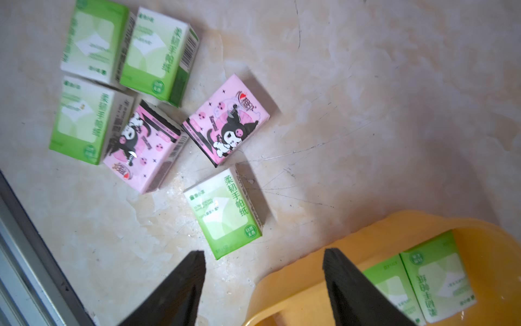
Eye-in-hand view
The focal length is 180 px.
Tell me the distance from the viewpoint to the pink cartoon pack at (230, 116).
Looks like 18.3 centimetres.
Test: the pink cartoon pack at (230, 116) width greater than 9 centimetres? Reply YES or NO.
NO
